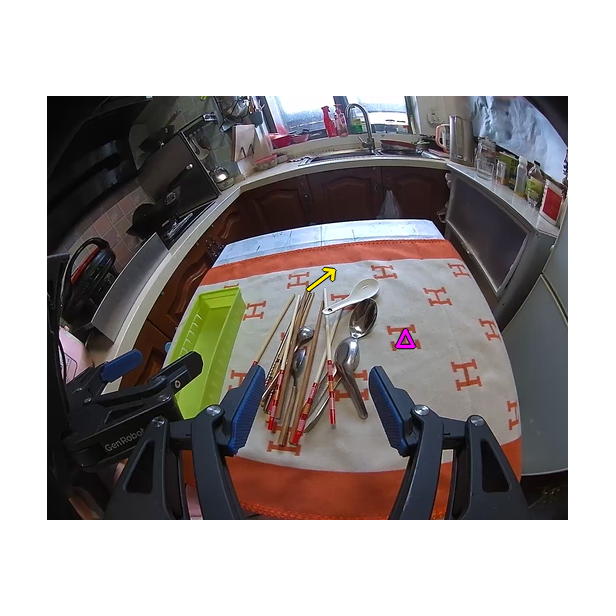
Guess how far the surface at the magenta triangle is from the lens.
11.2 inches
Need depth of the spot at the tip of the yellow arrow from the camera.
16.5 inches
